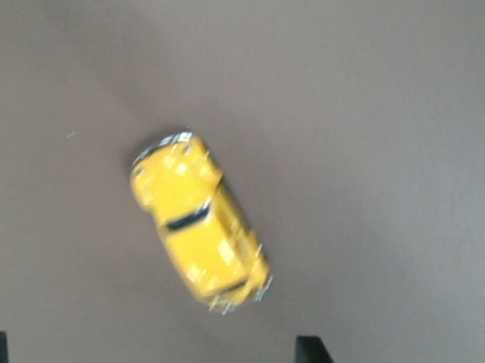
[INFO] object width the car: 2.0 in
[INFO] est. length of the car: 4.3 in
